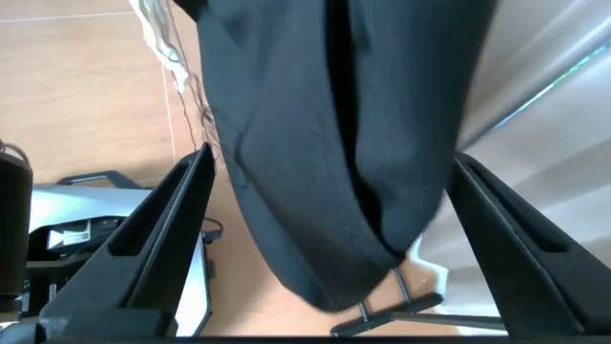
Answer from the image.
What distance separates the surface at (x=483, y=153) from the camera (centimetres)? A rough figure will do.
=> 74
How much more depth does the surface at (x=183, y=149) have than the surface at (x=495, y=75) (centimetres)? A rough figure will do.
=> 43
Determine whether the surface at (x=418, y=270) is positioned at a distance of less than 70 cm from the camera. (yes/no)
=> No
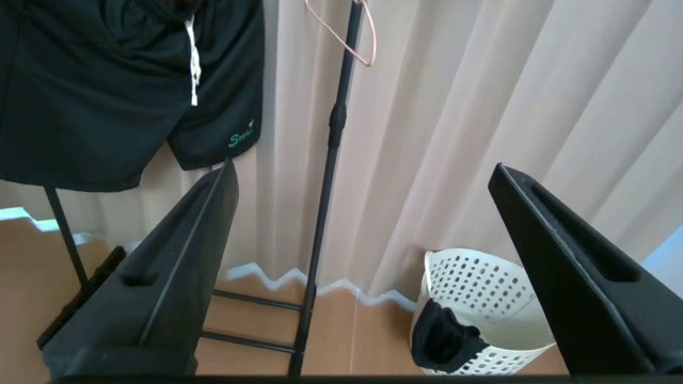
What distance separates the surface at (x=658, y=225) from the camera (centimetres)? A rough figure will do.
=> 101
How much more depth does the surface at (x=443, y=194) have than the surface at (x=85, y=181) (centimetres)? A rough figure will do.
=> 39
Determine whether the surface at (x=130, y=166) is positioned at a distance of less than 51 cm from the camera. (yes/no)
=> No
